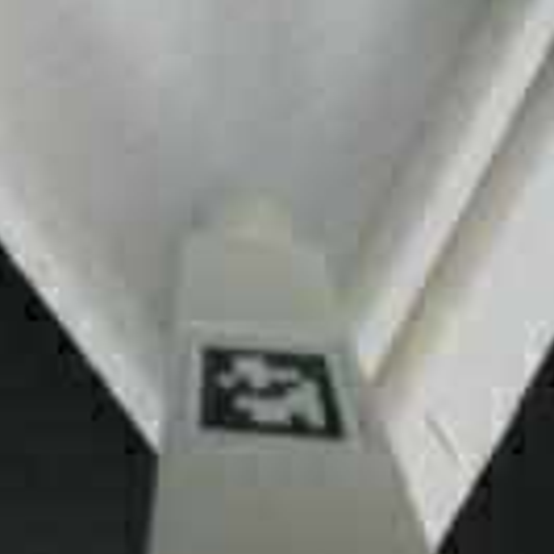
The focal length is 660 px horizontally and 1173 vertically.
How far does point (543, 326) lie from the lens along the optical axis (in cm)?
15.5

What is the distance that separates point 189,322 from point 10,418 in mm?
90

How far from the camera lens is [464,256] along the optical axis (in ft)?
0.509

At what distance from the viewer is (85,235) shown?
16.9 cm

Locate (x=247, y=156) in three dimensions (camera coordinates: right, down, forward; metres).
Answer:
(-0.008, -0.018, 0.172)

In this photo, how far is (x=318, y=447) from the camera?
0.289ft

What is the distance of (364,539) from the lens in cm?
7.6

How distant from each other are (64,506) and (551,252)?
0.432ft

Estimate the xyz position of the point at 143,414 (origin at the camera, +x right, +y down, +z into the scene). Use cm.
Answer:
(-3.1, 1.8, 15.3)

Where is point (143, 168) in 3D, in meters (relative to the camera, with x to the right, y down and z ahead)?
(-0.035, -0.016, 0.170)

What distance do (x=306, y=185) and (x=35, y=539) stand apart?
95 mm

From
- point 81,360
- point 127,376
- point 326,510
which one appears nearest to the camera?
point 326,510

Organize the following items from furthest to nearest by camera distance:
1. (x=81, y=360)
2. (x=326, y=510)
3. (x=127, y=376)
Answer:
(x=81, y=360) → (x=127, y=376) → (x=326, y=510)

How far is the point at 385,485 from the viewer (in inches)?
3.31

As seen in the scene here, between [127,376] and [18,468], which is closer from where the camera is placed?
[127,376]

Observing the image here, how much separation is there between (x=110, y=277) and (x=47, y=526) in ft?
0.161

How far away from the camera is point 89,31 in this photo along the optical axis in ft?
0.538

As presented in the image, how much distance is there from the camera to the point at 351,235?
17.6 centimetres

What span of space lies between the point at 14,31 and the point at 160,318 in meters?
0.055

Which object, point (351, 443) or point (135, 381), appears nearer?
point (351, 443)

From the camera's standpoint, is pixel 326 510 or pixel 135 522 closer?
pixel 326 510

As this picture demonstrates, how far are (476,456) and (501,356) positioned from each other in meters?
0.015

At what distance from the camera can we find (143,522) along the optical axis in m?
0.186
